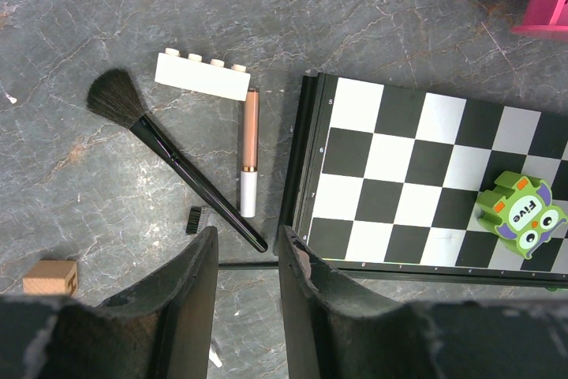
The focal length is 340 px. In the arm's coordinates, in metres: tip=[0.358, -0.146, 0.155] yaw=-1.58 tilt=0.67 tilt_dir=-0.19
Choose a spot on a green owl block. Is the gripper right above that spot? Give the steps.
Green owl block: pixel (523, 217)
Going straight down, the gripper lands at: (224, 175)
Offset right in the picture ≈ 0.240 m
Offset up in the picture ≈ -0.035 m
Picture right, in the arm's axes = (cos(yaw), sin(yaw)) = (cos(-1.58), sin(-1.58)) = (-0.009, -1.000)
Picture up, in the arm's axes = (-sin(yaw), cos(yaw)) = (1.000, -0.009)
Move = offset right × picture right + offset up × picture up = 0.240 × (-0.009, -1.000) + (-0.035) × (1.000, -0.009) = (-0.037, -0.240) m
Target = tip + move = (0.358, -0.146) + (-0.037, -0.240) = (0.321, -0.386) m
Length of the move = √((-0.037)² + (-0.240)²) = 0.243 m
Lined up (within 0.02 m)? 0.243 ≥ 0.02, so no
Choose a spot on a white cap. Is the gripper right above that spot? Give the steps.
White cap: pixel (249, 177)
Going straight down, the gripper lands at: (224, 175)
Offset right in the picture ≈ 0.019 m
Offset up in the picture ≈ -0.001 m
Picture right, in the arm's axes = (cos(yaw), sin(yaw)) = (cos(-1.58), sin(-1.58)) = (-0.009, -1.000)
Picture up, in the arm's axes = (-sin(yaw), cos(yaw)) = (1.000, -0.009)
Move = offset right × picture right + offset up × picture up = 0.019 × (-0.009, -1.000) + (-0.001) × (1.000, -0.009) = (-0.001, -0.019) m
Target = tip + move = (0.358, -0.146) + (-0.001, -0.019) = (0.357, -0.165) m
Length of the move = √((-0.001)² + (-0.019)²) = 0.019 m
Lined up (within 0.02 m)? 0.019 < 0.02, so yes
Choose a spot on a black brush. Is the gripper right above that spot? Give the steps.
Black brush: pixel (112, 100)
Going straight down, the gripper lands at: (224, 175)
Offset right in the picture ≈ -0.081 m
Offset up in the picture ≈ 0.060 m
Picture right, in the arm's axes = (cos(yaw), sin(yaw)) = (cos(-1.58), sin(-1.58)) = (-0.009, -1.000)
Picture up, in the arm's axes = (-sin(yaw), cos(yaw)) = (1.000, -0.009)
Move = offset right × picture right + offset up × picture up = -0.081 × (-0.009, -1.000) + 0.060 × (1.000, -0.009) = (0.061, 0.080) m
Target = tip + move = (0.358, -0.146) + (0.061, 0.080) = (0.419, -0.066) m
Length of the move = √(0.061² + 0.080²) = 0.101 m
Lined up (within 0.02 m)? 0.101 ≥ 0.02, so no
